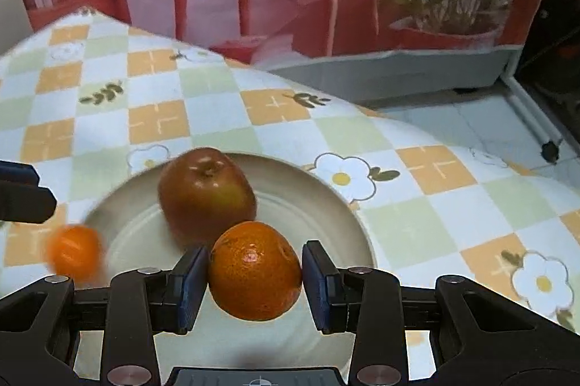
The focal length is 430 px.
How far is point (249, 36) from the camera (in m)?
0.894
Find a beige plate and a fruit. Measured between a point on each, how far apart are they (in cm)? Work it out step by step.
Beige plate: pixel (298, 205), depth ≈ 30.0 cm
Fruit: pixel (253, 267), depth ≈ 13.2 cm
Gap across the image ≈ 3.1 cm
Depth gap = 30.0 - 13.2 = 16.8 cm
Distance = √(gap across the image² + depth gap²) = √(3.1² + 16.8²) = 17.1 cm
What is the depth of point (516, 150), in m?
1.022
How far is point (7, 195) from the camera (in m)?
0.167
